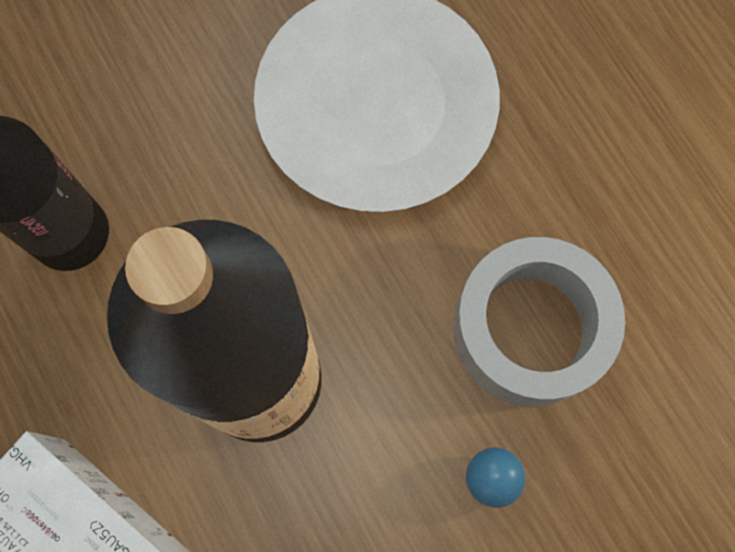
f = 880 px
Determine the distance from the surface at [6, 299] to the bottle at [216, 328]. Answer in mm. 348 mm
How far off is the plate at [377, 101] from whoever took this picture in mm? 681 mm
Work out how far the bottle at [216, 328] is from the camera's viewpoint. Answer in mm. 361 mm
Between the ball at [495, 477] and the surface at [361, 51], which is further from where the shot was taken? The surface at [361, 51]
What distance separates the surface at [83, 241] from the camera in mm? 617 mm
How much distance separates the camera from the surface at [183, 450] in mm? 619 mm
